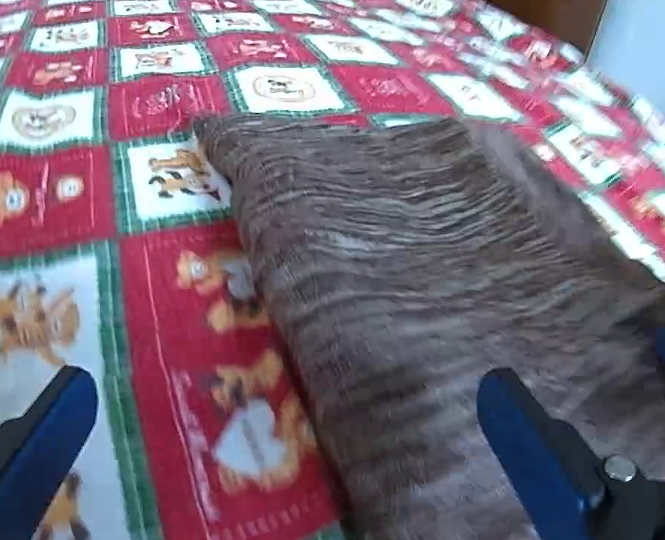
How much farther than the surface at (x=16, y=362) is the surface at (x=270, y=6) from the camera? Roughly is fine.
39 cm.
At what distance from the camera does the surface at (x=276, y=412) appear? Roughly is fine.
17 cm.
What's the depth of the surface at (x=90, y=499) in this frame? Roughly is fine.
12 cm.
What's the z-distance of the surface at (x=472, y=38) from the camera? Roughly is fine.
61 cm.
distance from camera to the surface at (x=72, y=85)? Roughly is fine.
31 cm.
